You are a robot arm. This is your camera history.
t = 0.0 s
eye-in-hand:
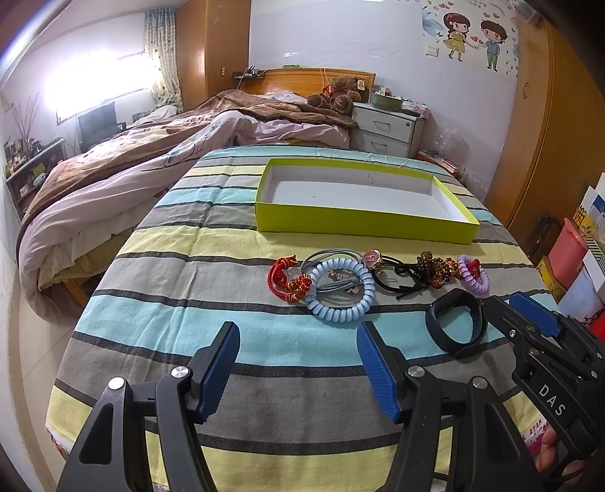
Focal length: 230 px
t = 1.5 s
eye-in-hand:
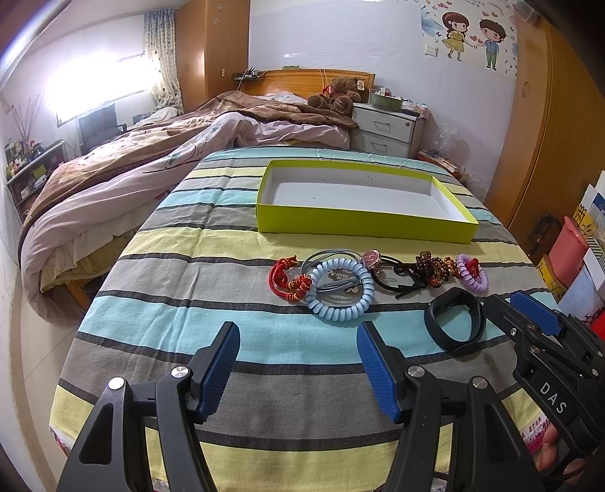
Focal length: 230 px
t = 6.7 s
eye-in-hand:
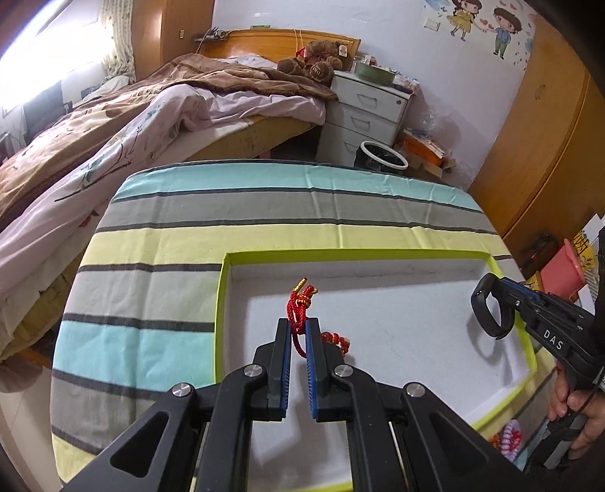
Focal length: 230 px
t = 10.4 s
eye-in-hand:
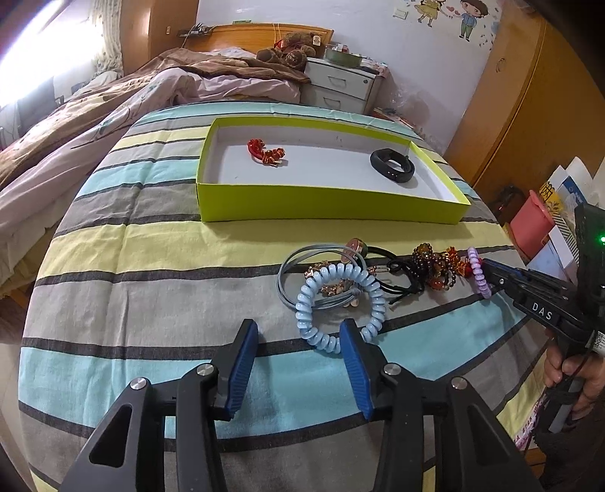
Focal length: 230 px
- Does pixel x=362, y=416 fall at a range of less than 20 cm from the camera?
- Yep
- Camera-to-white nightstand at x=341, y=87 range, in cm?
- 98.4 cm
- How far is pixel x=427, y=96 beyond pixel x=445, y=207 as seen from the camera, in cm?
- 90.2 cm
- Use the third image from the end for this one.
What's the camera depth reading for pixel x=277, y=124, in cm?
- 96.7 cm
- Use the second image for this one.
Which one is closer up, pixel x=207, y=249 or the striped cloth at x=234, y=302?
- The striped cloth at x=234, y=302
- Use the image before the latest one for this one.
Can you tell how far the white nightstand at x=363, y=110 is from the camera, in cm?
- 94.4 cm
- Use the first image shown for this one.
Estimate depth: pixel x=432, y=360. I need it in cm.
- 14.2 cm
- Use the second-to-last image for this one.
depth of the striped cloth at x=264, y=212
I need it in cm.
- 22.8 cm
